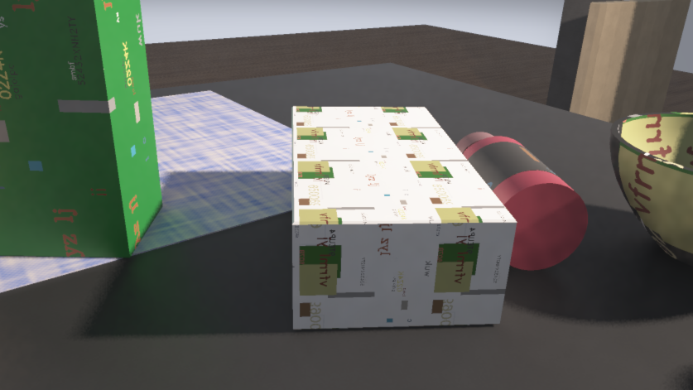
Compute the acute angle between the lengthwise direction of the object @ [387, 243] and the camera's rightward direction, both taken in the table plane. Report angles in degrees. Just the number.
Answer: 85
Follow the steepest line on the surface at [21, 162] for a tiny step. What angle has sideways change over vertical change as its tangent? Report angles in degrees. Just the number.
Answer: 0
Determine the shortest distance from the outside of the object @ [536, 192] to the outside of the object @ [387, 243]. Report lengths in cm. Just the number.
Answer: 0.7
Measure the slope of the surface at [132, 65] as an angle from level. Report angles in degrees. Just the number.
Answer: 90
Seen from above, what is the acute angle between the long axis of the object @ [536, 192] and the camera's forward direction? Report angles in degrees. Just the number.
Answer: 6
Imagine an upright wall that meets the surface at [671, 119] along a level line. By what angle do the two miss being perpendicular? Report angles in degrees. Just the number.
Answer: 84
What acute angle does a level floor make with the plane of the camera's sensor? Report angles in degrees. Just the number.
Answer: 66
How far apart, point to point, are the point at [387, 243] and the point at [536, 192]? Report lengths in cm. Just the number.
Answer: 8.2
